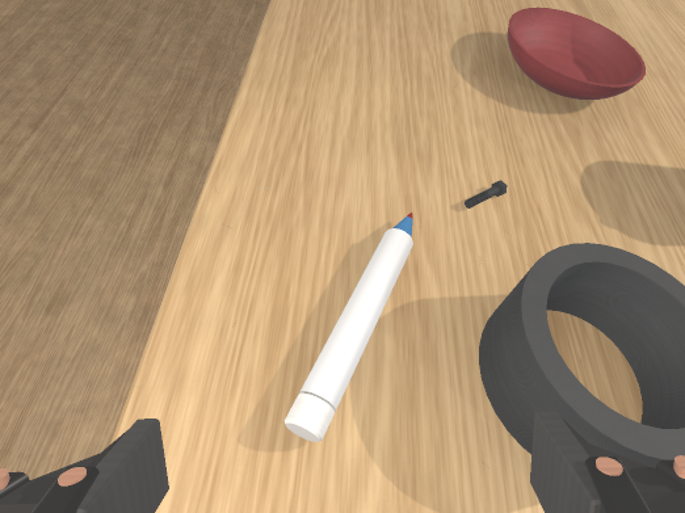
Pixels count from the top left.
[INFO] the bolt seen at [487, 194] or the marker seen at [349, 336] in front: The marker.
[INFO] the spot at pixel [593, 17] camera depth: 48.0 cm.
[INFO] the bowl seen at [572, 54]-the spot at pixel [96, 327] closer to camera: The bowl seen at [572, 54].
[INFO] real distance the spot at pixel [538, 228] to the spot at pixel [272, 24]: 27.5 cm.
[INFO] the spot at pixel [198, 270] z-depth: 22.5 cm.
